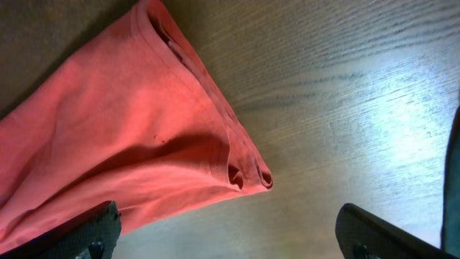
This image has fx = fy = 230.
<question>How far from the tips of my gripper is the T-shirt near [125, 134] in millimetres? Return JSON.</question>
<answer>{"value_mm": 127}</answer>
